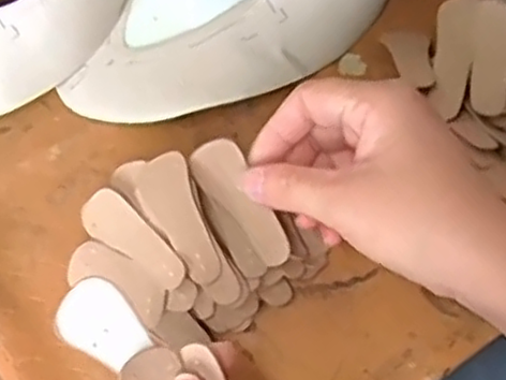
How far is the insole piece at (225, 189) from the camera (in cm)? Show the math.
Edge pixels: (206, 143), (274, 268)
Actual size: about 6.1 cm
Size in pixels = sqrt((274 - 206)^2 + (268 - 143)^2) = 142 px
Focal length: about 760 px
Depth = focal length * actual size / size in pixels = 760 * 6.1 / 142 = 32.6 cm
